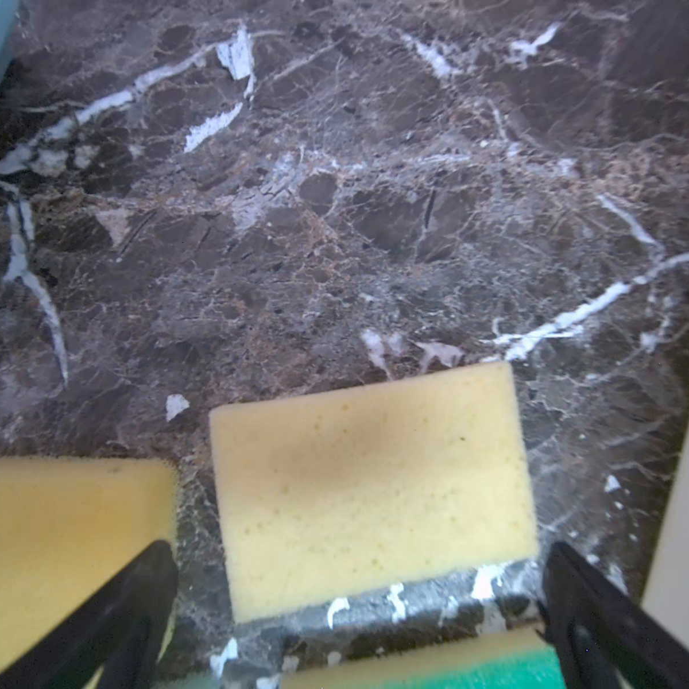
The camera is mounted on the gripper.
Determine the length of the loose pale sponge at <373, 477>. Use a full sentence. Answer: The longest visible dimension of the loose pale sponge at <373, 477> is 4.5 in.
Distance, the loose pale sponge at <373, 477> to the desk at <356, 208>? Use a full sentence. Answer: The direct distance between the loose pale sponge at <373, 477> and the desk at <356, 208> works out to 4.1 in.
What depth would a depth sensor at the camera report for the desk at <356, 208>? Answer in a sentence. Answer: The distance between the camera and the desk at <356, 208> comes out to 6.6 in.
